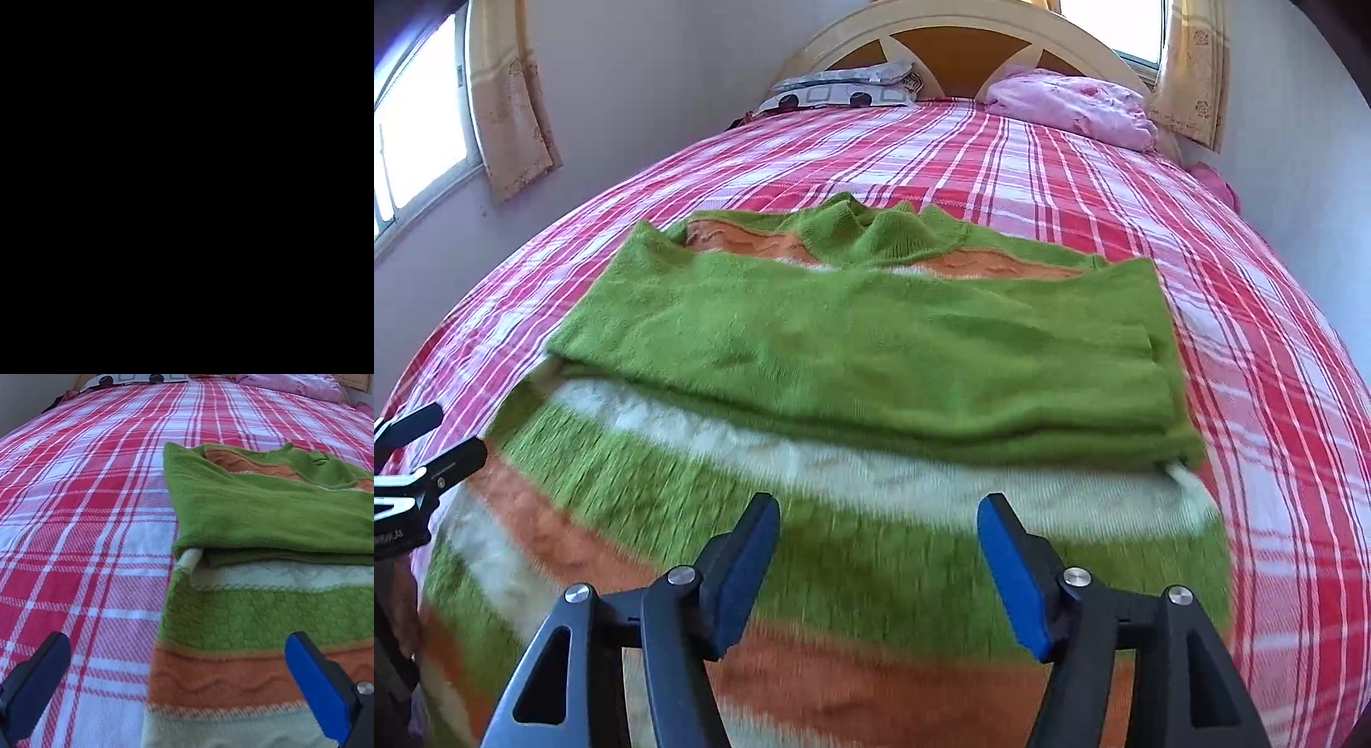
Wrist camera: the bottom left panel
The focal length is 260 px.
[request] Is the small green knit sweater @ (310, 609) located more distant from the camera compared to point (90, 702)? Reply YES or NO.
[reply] YES
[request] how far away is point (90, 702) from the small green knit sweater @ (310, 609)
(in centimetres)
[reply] roughly 14.9 cm
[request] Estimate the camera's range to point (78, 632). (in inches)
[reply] It's roughly 6.1 in from the lens.
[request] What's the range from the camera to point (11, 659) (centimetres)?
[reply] Approximately 13.4 cm.
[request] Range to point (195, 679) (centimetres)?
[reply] That's 12.8 cm.
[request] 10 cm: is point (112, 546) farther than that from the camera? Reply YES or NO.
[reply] YES
